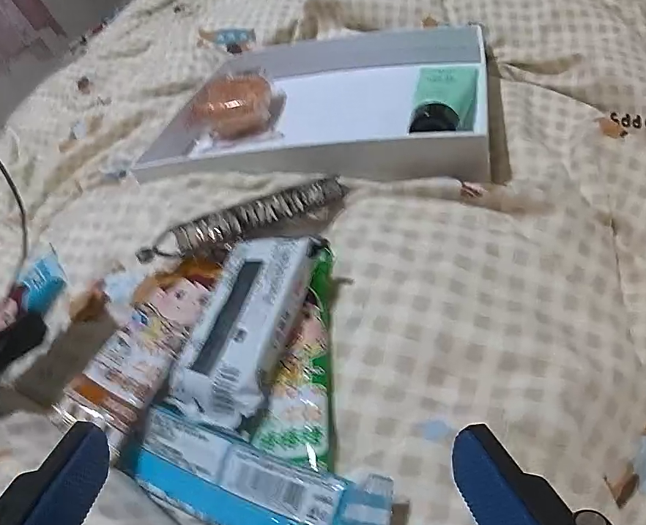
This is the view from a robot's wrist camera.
**Question:** Which is nearer to us in this shot, the spot at pixel [146, 460] or the spot at pixel [329, 149]?
**Answer:** The spot at pixel [146, 460]

**Question:** Estimate the distance between the camera and the spot at pixel [492, 227].
**Answer:** About 22.3 centimeters

**Question:** Estimate the distance between the camera and the spot at pixel [26, 433].
**Answer:** About 15.5 centimeters

**Question:** Check whether the spot at pixel [373, 272] lies at a greater depth than the spot at pixel [404, 461].
**Answer:** Yes

**Question:** How much distance separates the camera from the spot at pixel [88, 468]?
**Answer:** About 8.6 centimeters

